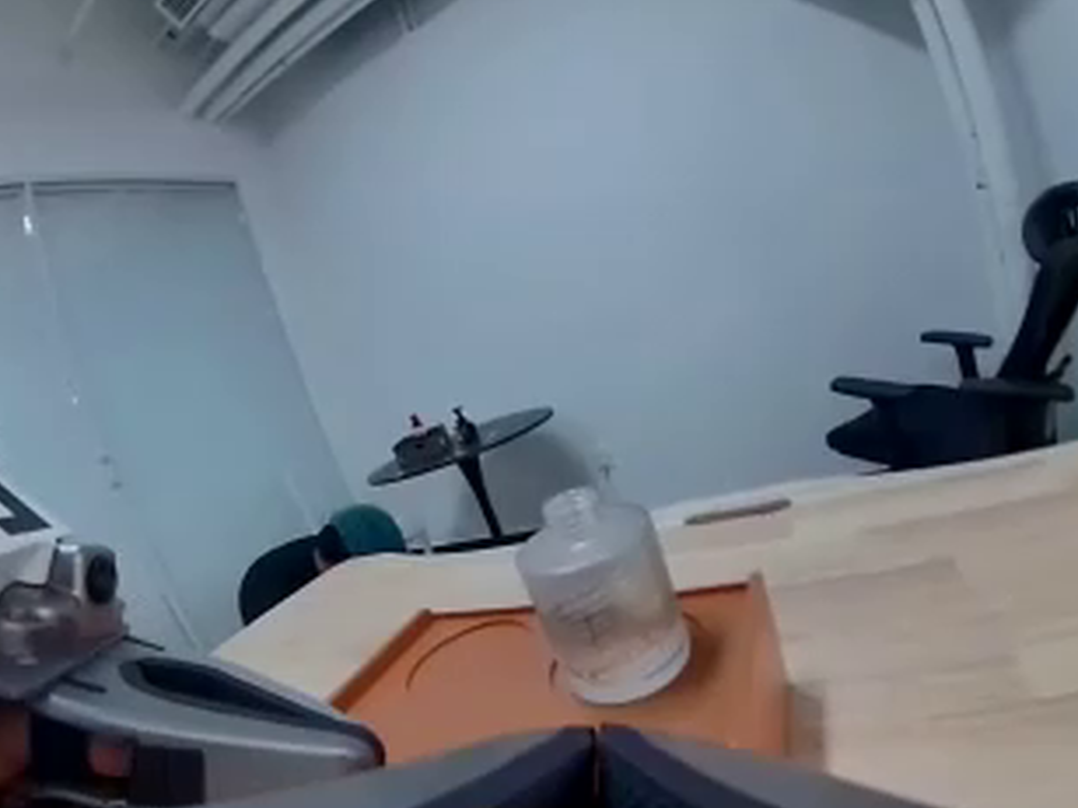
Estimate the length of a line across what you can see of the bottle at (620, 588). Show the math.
Actual size ≈ 6.2 cm
Endpoints: (538, 616), (667, 573)
Size in pixels = √((667 − 538)² + (616 − 573)²) = 136 px
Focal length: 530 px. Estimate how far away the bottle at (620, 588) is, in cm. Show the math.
Depth = focal length × actual size ÷ size in pixels = 530 × 6.2 ÷ 136 = 24.2 cm
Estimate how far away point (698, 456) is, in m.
2.227
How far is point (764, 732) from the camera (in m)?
0.209
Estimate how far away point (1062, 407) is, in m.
1.335
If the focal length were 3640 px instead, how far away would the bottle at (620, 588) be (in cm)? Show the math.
Depth = focal length × actual size ÷ size in pixels = 3640 × 6.2 ÷ 136 = 165.9 cm
